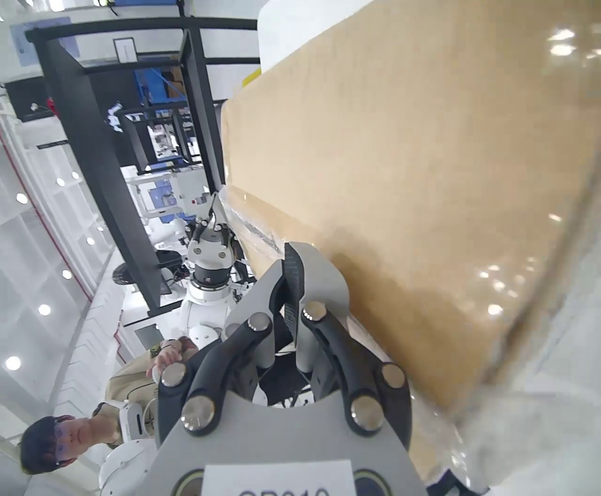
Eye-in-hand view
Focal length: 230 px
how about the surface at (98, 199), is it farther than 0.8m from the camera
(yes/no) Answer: No.
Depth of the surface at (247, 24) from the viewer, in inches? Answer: 22.3in.
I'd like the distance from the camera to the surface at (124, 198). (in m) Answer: 0.734m.
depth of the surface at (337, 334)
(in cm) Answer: 7.5cm.
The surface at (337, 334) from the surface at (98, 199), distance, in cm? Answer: 73.3cm.
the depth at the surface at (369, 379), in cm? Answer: 6.3cm.
